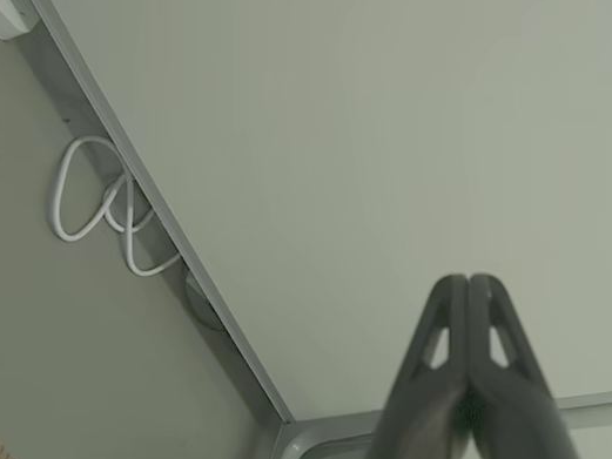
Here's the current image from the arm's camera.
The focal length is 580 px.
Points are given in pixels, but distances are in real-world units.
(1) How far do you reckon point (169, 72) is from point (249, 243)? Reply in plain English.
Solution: The 3D distance between point (169, 72) and point (249, 243) comes to 227 mm.
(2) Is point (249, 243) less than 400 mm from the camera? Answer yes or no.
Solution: No
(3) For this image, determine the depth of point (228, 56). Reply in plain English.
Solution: The distance between the lens and point (228, 56) is 669 mm.
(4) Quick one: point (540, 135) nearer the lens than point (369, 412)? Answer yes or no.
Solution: Yes
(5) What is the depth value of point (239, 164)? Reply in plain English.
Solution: The depth of point (239, 164) is 739 mm.
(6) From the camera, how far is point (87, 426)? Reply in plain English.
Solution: Point (87, 426) lies at roughly 731 mm from the camera.
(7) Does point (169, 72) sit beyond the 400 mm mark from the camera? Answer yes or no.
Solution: Yes
